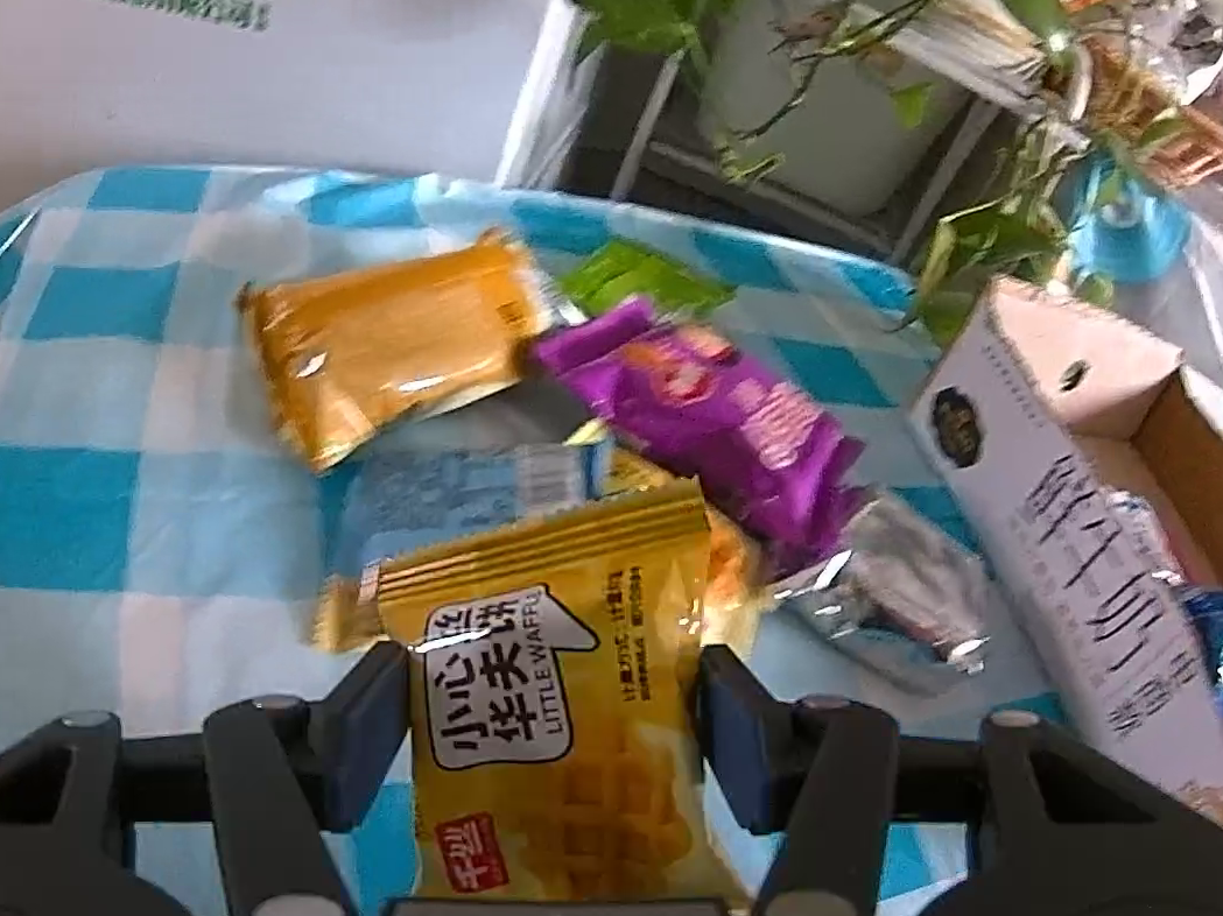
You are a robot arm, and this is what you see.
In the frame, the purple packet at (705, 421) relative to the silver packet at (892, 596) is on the left.
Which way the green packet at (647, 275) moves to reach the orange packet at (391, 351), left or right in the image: left.
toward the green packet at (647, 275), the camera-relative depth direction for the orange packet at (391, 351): farther
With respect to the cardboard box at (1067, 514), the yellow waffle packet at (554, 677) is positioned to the left in the frame.
